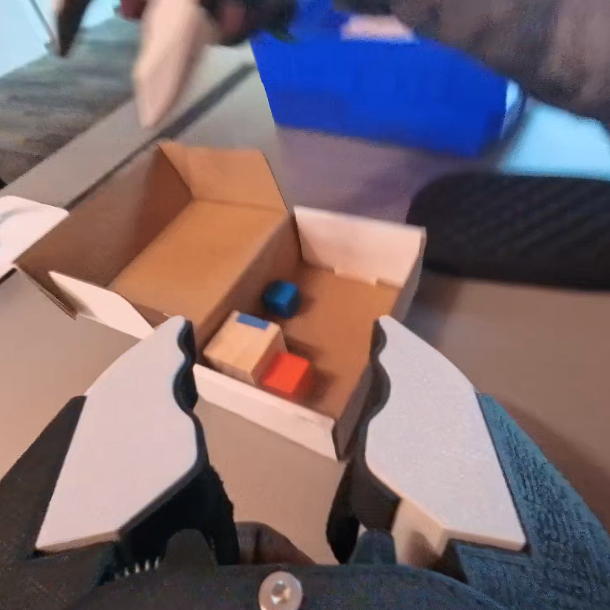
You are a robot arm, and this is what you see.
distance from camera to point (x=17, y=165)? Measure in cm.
235.4cm, roughly.
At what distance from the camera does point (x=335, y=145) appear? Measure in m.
Point (x=335, y=145) sits about 0.468m away.
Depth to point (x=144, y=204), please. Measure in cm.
The depth is 30.0cm.
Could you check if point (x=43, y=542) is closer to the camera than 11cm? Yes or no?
yes
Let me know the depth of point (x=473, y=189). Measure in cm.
Its depth is about 34.0cm.
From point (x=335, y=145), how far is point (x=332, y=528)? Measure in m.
That's roughly 0.418m.
